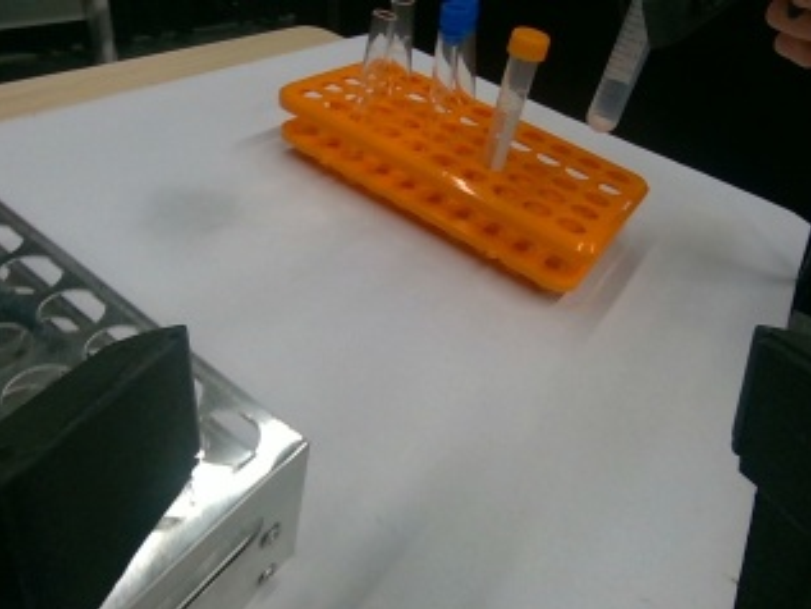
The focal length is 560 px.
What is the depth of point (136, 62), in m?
0.53
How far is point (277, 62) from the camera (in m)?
0.54
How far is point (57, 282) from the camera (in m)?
0.18
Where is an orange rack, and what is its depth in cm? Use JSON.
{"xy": [535, 213], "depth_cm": 33.8}
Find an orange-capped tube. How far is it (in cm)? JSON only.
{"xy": [528, 44], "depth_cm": 29.7}
